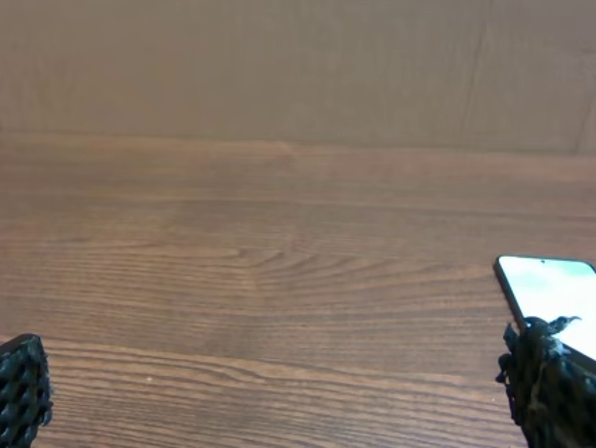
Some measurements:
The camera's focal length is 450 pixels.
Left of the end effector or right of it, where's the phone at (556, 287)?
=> Looks like right.
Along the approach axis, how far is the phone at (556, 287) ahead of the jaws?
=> 21.2 cm more.
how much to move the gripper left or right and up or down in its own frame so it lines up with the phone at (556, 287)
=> Move 22.6 cm right and 14.3 cm down.
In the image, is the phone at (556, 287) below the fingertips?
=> No.
